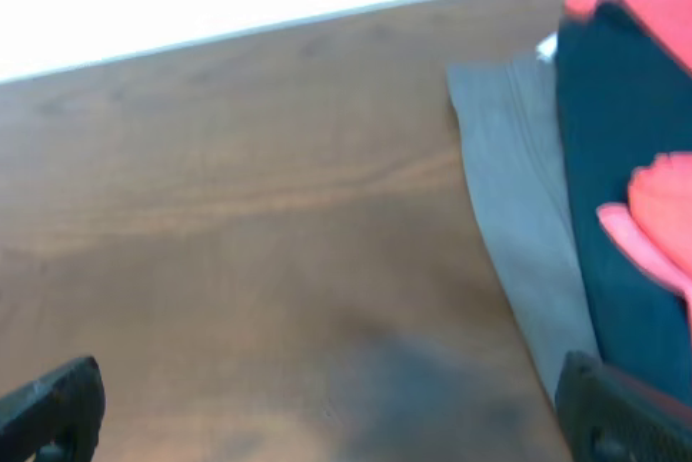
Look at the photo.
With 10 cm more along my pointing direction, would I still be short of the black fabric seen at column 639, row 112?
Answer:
Yes
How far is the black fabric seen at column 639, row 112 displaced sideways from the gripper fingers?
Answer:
23.4 cm to the right
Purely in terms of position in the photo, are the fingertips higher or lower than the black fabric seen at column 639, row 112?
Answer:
Lower
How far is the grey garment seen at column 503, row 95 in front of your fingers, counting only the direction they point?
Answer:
34.8 cm
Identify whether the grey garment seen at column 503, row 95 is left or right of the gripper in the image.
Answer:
Right
